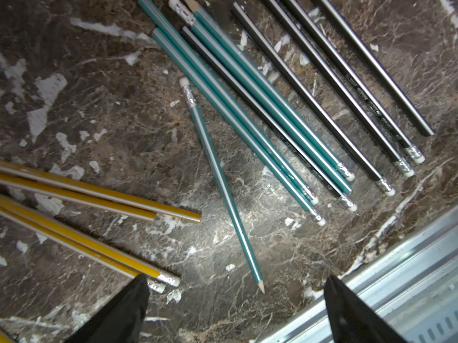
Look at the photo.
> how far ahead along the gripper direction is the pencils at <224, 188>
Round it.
0.07 m
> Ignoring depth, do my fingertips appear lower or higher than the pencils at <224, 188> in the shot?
lower
